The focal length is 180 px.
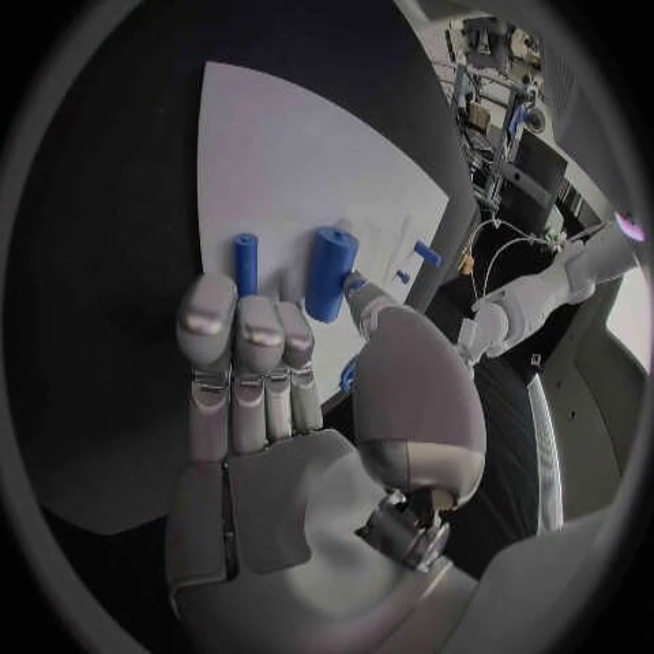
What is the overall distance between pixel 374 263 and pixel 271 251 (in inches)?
5.40

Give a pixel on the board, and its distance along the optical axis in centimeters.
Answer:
(271,151), 8.4 centimeters

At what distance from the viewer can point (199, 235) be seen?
0.083m

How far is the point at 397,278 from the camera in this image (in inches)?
11.15

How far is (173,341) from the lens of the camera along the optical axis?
0.106 meters

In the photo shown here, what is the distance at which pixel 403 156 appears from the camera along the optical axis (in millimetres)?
148

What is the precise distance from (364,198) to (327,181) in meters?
0.047

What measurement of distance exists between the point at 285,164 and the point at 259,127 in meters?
0.025

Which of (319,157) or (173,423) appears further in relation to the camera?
(173,423)

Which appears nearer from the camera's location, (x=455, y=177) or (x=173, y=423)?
(x=173, y=423)

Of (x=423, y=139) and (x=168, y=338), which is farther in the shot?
(x=423, y=139)

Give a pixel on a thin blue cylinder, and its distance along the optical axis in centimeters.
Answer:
(245, 260), 9.6 centimeters

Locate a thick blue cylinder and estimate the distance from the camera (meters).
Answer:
(329, 271), 0.134 meters

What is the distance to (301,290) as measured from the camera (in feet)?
0.539

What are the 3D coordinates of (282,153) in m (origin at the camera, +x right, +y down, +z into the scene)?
(-0.024, -0.081, 0.088)

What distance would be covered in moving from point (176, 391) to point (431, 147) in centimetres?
35.0

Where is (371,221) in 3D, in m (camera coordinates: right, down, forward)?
(0.049, -0.085, 0.172)

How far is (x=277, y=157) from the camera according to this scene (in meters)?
0.088

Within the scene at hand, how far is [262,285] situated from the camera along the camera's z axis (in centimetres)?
13.3

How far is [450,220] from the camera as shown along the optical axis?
34.7 cm
